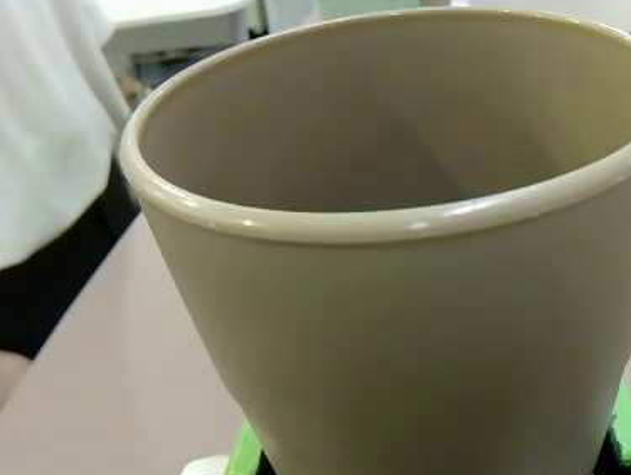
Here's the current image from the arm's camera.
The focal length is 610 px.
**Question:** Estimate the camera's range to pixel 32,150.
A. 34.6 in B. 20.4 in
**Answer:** B

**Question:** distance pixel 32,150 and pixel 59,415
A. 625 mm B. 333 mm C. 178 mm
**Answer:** B

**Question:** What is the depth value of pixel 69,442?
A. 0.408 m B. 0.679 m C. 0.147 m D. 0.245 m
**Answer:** D

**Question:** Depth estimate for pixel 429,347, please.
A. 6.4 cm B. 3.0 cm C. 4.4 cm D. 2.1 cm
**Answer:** A

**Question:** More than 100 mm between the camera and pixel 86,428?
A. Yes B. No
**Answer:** A

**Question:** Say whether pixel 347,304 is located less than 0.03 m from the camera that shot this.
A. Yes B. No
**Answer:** B

